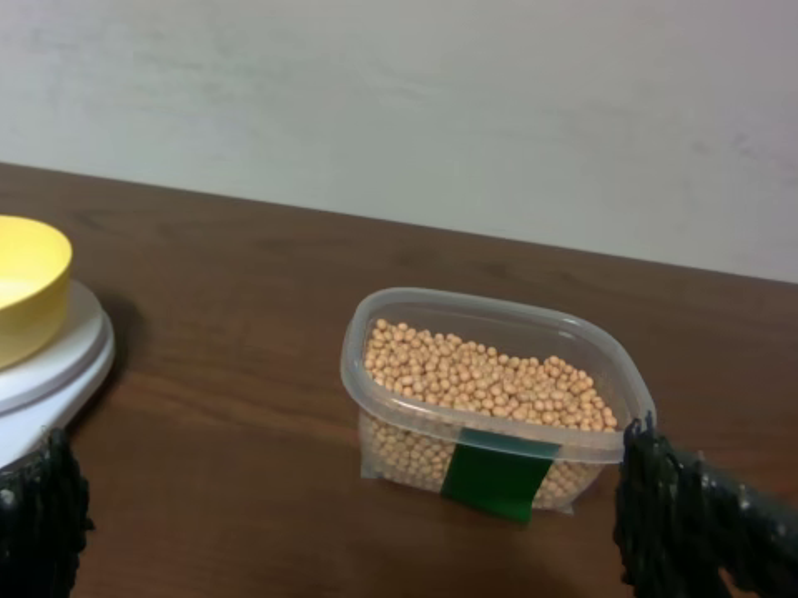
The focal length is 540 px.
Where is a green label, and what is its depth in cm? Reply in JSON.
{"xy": [496, 479], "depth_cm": 26.5}
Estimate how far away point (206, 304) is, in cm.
43.0
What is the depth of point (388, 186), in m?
0.588
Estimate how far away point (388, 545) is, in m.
0.265
